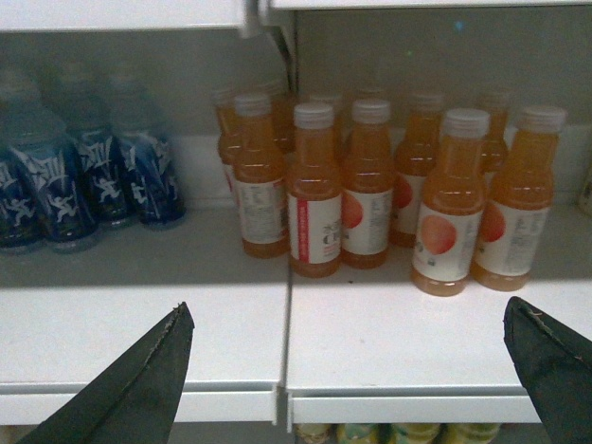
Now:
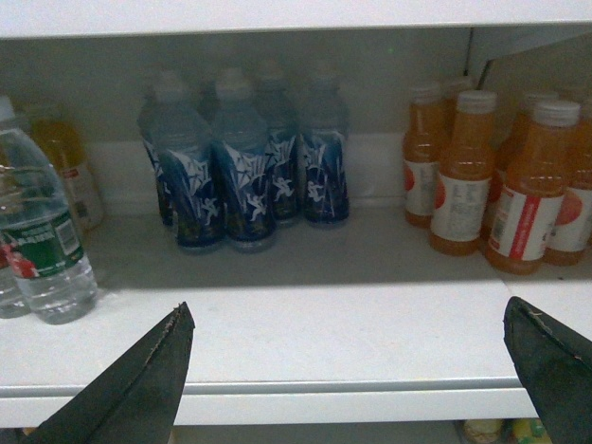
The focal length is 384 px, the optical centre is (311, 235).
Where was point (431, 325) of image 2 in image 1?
hidden
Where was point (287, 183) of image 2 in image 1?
[111, 184]
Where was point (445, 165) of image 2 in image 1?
[236, 168]
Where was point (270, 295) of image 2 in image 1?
[53, 295]
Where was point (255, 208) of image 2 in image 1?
[59, 209]
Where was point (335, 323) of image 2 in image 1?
[93, 324]
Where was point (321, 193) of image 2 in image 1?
[144, 194]
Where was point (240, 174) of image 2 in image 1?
[34, 175]
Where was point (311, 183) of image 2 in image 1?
[133, 185]
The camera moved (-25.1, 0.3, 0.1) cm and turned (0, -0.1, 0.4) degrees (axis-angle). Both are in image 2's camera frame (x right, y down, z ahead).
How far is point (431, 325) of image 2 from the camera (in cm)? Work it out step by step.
Same point in image 1: hidden, so can't triangulate
Depth ≈ 38.8 cm
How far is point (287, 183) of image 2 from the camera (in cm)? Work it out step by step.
Same point in image 1: (111, 184)
Lens distortion: small
With the camera's turn undone = (111, 184) rotated by (0, 0.1, -0.4) degrees = (112, 185)
Shift in x = 112 − 287 = -175 px
Pixels from centre = 112 − 311 = -199 px
Depth = (focal length × move right − pixels from centre × move ahead) / shift = (384 × (-25.1) − (-199) × 0.1) / (-175) = (-9638.4 − (-19.9)) / (-175) = -9618.5 / (-175) = 55.0 cm
